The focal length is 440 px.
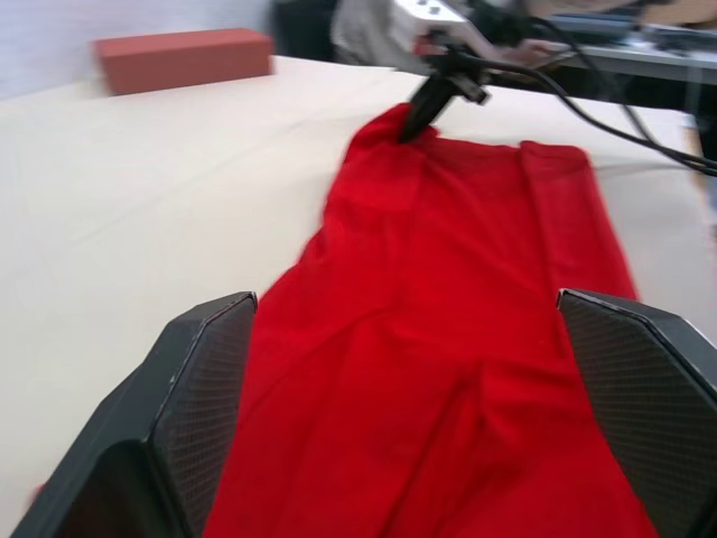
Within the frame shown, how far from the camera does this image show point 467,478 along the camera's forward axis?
0.173 meters

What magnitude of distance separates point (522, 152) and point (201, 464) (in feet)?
1.428

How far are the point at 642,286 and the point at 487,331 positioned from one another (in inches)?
4.70

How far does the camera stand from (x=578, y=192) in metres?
0.375

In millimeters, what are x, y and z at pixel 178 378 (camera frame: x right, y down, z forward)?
(-26, 16, 63)

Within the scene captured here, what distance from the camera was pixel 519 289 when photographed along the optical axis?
0.890 ft

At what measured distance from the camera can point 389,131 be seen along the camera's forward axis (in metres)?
0.432

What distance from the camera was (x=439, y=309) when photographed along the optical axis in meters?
0.256

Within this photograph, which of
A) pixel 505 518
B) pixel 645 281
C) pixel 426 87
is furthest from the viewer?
pixel 426 87

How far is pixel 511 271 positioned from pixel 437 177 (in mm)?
133

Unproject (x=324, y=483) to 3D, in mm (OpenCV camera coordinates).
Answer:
(-13, 83, 170)

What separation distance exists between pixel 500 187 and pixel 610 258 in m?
0.114

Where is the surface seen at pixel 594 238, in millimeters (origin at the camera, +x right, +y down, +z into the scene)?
(171, -22, 319)

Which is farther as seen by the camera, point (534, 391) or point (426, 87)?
point (426, 87)

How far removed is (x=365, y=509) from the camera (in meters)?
0.162

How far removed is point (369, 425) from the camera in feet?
0.633

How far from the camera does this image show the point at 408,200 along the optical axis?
1.159 ft

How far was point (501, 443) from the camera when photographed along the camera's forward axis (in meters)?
0.186

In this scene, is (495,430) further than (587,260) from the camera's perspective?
No

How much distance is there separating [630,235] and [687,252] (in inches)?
1.49

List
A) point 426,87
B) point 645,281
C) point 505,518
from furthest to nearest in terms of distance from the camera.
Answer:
point 426,87 > point 645,281 > point 505,518

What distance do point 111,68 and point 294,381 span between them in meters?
0.607

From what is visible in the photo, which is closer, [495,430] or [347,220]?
[495,430]
